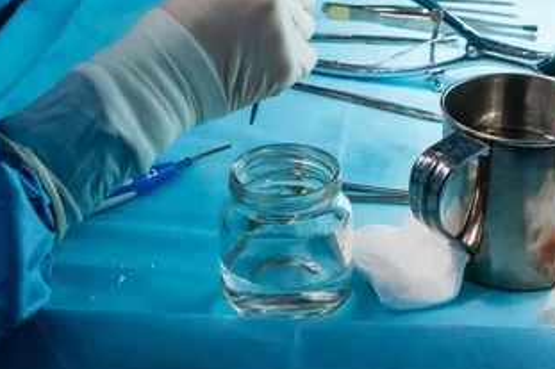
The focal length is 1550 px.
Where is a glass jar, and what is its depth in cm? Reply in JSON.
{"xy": [286, 234], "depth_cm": 80.6}
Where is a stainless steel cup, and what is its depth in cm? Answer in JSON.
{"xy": [511, 177], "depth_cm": 77.1}
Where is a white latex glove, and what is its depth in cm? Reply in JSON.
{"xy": [170, 75], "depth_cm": 86.5}
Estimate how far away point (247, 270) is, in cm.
80.3
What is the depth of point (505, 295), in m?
0.800
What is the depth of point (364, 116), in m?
0.971
